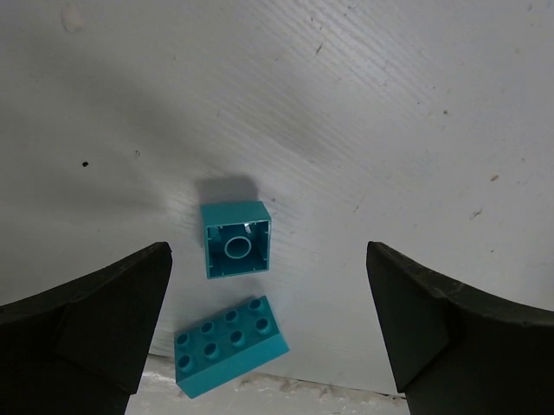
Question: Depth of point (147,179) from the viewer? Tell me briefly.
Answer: From the lens, point (147,179) is about 6.2 in away.

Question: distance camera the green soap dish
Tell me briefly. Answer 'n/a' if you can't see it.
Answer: n/a

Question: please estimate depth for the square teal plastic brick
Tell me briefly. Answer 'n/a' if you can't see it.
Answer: The z-distance from the camera to the square teal plastic brick is 6.7 in.

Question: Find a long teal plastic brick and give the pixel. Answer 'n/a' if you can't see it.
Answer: (231,345)

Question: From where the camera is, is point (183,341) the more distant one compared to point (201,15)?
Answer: Yes.

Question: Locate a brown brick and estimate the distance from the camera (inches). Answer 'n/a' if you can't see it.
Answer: n/a

